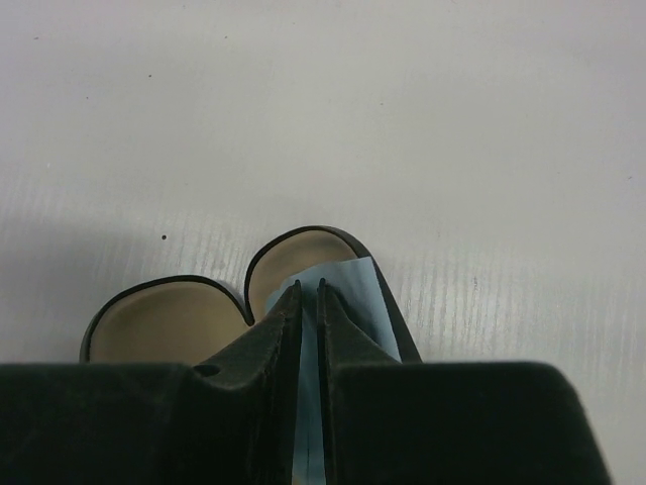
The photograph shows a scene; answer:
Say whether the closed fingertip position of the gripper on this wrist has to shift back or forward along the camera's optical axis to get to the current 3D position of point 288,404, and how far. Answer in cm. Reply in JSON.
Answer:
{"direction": "back", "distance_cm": 3.9}

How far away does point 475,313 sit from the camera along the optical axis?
0.17 m

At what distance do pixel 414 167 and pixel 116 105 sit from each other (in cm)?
13.5

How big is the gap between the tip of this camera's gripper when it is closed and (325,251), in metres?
0.03

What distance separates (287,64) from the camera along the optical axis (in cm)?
18.0

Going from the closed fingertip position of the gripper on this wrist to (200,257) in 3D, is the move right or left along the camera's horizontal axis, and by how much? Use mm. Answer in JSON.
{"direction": "left", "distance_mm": 47}

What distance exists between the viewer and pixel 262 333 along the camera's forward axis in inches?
3.89

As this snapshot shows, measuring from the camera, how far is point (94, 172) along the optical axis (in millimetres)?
169

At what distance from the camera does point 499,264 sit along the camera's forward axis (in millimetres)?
173

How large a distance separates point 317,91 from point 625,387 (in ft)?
0.61

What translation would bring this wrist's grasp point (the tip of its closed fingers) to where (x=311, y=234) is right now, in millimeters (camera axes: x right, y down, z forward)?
(0, -24, 17)

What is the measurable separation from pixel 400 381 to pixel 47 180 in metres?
0.19

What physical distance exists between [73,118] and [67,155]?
0.055 feet

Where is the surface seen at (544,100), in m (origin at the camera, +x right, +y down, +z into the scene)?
(0.103, -0.068, 0.185)

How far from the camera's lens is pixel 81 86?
0.17m

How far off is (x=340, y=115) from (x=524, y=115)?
3.40 inches

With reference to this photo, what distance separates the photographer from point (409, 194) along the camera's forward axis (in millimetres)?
175

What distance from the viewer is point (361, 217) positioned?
173mm

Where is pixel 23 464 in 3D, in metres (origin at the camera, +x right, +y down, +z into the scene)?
(-0.022, 0.016, 0.029)

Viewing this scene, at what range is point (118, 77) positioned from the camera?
0.575ft

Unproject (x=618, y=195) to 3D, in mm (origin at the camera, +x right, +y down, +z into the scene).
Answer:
(135, -23, 181)

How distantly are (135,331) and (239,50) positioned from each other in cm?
13.2
